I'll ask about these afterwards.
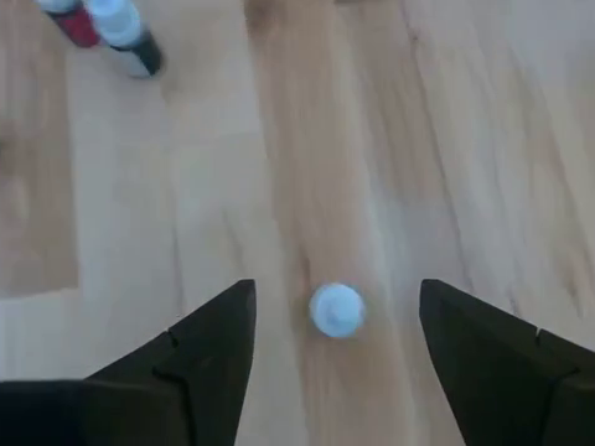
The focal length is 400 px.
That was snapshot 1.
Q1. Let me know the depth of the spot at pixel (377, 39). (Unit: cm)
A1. 19.2 centimetres.

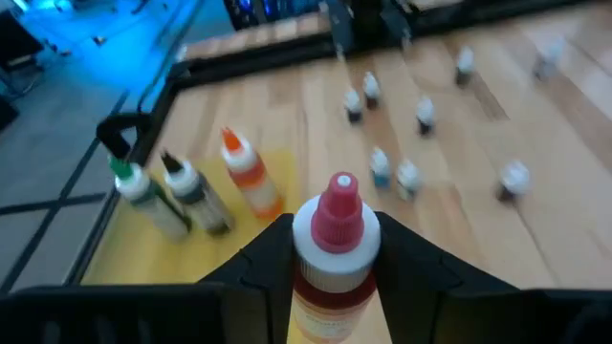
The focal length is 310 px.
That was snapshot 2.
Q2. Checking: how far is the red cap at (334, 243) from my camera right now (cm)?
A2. 8.5 centimetres.

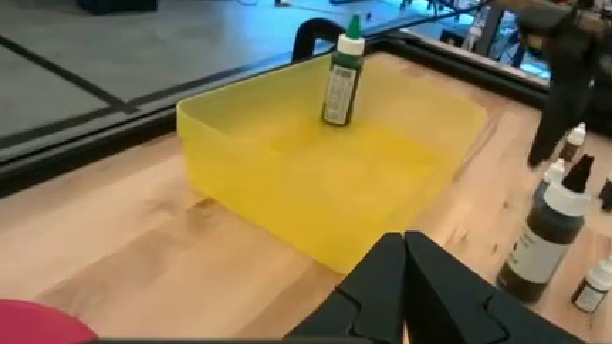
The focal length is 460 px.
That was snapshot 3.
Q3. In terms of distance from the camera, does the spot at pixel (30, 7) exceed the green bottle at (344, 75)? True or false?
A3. True.

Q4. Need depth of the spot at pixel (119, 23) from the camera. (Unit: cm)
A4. 322.0 centimetres.

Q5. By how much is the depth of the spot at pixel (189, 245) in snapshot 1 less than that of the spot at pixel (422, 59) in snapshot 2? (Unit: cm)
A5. 30.2 centimetres.

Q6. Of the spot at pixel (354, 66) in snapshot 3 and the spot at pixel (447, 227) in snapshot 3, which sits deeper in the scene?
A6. The spot at pixel (354, 66) in snapshot 3.

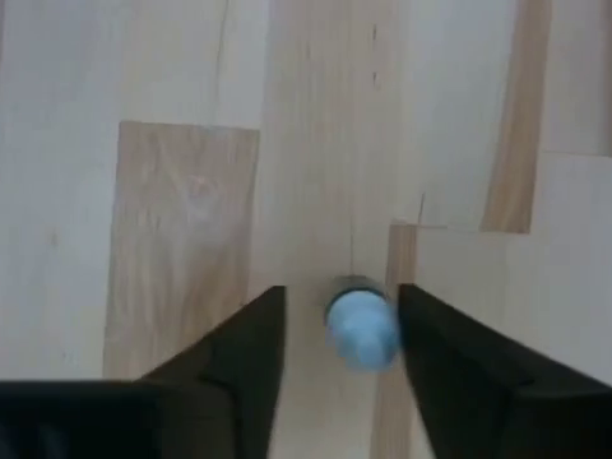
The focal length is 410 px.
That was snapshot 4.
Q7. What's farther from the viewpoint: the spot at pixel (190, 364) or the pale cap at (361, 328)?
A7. The pale cap at (361, 328).

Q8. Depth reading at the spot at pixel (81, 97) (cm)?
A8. 13.2 centimetres.

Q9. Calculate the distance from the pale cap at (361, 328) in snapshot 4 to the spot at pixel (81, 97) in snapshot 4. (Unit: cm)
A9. 11.4 centimetres.

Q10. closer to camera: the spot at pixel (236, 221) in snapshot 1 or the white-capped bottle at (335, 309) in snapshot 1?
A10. The white-capped bottle at (335, 309) in snapshot 1.

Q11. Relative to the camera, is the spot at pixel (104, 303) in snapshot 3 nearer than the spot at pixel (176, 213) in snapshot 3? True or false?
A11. True.

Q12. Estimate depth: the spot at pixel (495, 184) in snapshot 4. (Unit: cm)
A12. 12.6 centimetres.

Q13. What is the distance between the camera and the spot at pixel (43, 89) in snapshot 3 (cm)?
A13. 228.8 centimetres.

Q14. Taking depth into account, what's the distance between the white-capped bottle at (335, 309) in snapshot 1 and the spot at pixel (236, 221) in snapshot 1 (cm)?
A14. 6.5 centimetres.

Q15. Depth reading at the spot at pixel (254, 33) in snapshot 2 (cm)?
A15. 65.3 centimetres.

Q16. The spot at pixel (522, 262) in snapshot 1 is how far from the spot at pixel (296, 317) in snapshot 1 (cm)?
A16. 10.0 centimetres.

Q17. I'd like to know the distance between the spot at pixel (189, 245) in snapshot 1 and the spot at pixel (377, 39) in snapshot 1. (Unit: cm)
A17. 13.1 centimetres.

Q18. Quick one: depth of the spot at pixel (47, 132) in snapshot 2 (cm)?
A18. 245.8 centimetres.

